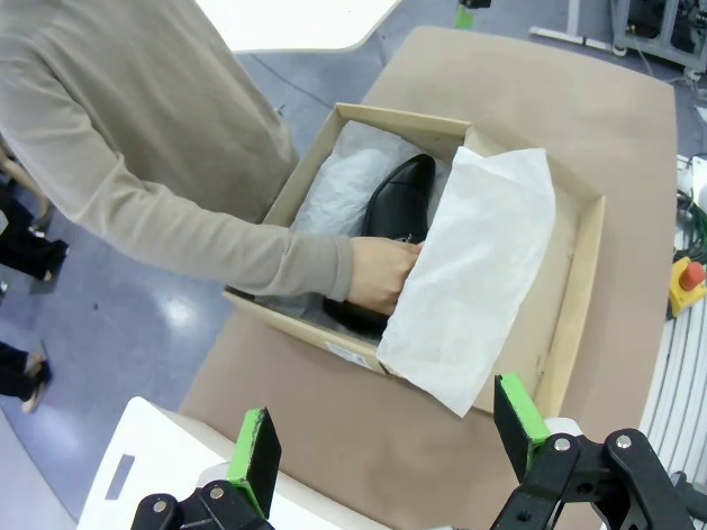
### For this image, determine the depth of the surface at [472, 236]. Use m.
0.418 meters

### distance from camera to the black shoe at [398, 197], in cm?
52.4 centimeters

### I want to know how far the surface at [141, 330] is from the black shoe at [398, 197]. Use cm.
176.8 centimeters

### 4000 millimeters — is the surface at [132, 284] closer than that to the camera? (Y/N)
Y

